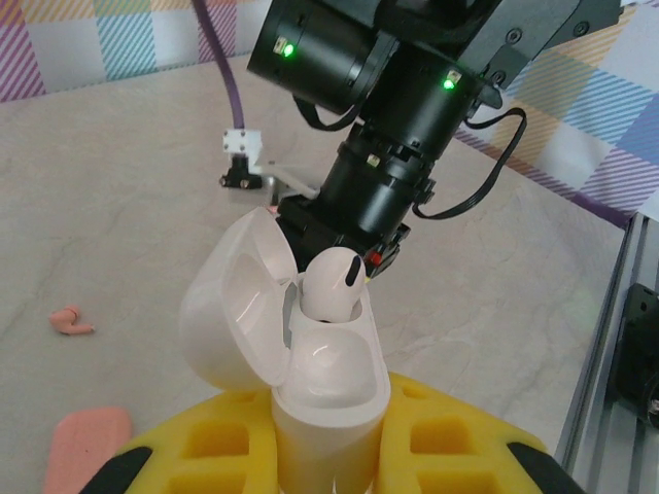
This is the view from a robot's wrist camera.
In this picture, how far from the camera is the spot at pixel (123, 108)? 549 mm
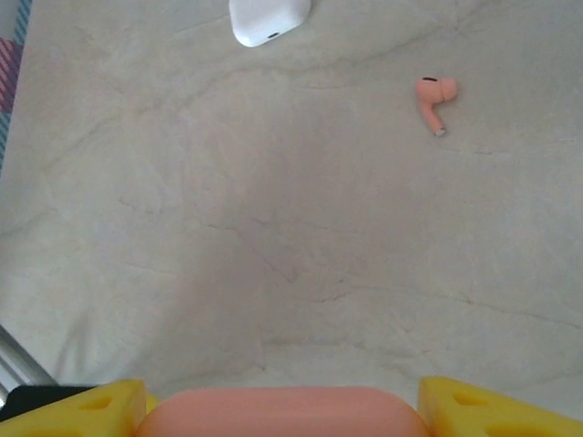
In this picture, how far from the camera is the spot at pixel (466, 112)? 244 mm
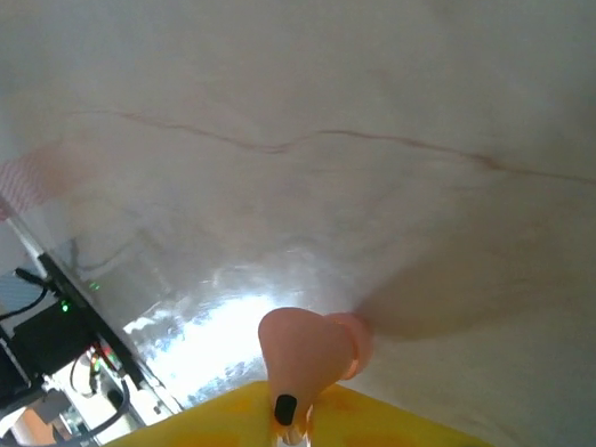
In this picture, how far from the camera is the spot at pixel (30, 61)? 160 mm
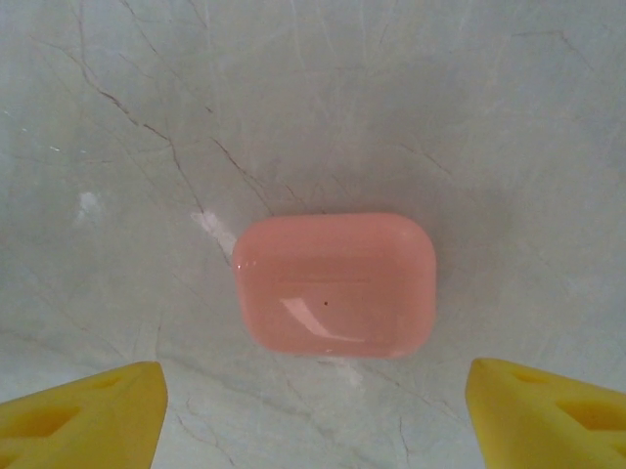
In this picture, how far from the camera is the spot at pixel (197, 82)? 116 mm
